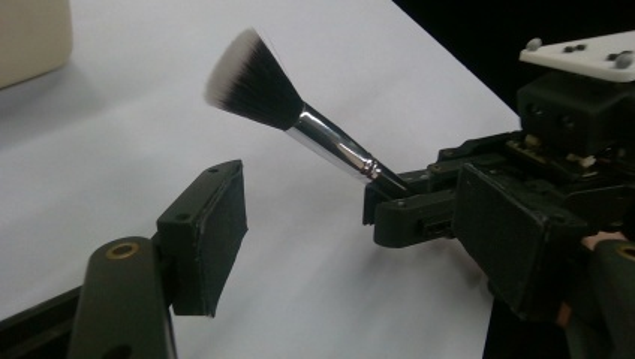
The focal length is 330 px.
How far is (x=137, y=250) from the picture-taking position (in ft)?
0.221

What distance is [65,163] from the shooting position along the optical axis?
16.1 centimetres

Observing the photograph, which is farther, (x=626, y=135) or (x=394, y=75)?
(x=394, y=75)

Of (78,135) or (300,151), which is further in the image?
(300,151)

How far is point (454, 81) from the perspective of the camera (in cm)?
40.4

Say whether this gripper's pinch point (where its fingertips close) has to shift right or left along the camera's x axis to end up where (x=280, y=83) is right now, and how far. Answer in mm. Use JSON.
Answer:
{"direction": "left", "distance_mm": 22}

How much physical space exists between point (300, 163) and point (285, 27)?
0.150 m

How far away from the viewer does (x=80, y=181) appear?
160mm

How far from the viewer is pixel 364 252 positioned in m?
0.218

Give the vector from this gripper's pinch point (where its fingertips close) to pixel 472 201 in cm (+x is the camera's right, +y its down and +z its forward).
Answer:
(3.7, 0.5, -1.4)

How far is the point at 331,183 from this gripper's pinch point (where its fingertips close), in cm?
12.3

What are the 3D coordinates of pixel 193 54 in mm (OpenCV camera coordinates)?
(-90, -91, 235)

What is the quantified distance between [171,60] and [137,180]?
3.82 inches

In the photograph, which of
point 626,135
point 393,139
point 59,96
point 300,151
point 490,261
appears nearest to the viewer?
point 490,261

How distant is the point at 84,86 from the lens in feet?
0.609

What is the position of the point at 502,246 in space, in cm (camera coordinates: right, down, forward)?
(4.8, 1.7, 8.3)

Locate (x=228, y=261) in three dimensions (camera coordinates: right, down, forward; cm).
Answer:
(-2.4, 2.2, 8.9)

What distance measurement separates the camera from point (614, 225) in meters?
0.157

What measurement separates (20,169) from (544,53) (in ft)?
0.844

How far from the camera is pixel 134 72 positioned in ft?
0.672

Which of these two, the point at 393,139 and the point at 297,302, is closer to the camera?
the point at 297,302

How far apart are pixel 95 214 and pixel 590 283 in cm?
18.6

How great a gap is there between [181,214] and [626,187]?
0.628 feet

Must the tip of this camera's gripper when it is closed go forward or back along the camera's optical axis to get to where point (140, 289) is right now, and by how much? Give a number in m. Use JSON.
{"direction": "back", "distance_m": 0.055}

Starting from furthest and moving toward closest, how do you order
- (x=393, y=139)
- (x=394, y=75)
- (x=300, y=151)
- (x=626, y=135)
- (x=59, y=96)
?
(x=394, y=75) → (x=393, y=139) → (x=300, y=151) → (x=59, y=96) → (x=626, y=135)

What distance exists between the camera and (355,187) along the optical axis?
0.243m

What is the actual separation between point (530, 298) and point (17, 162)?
0.209 m
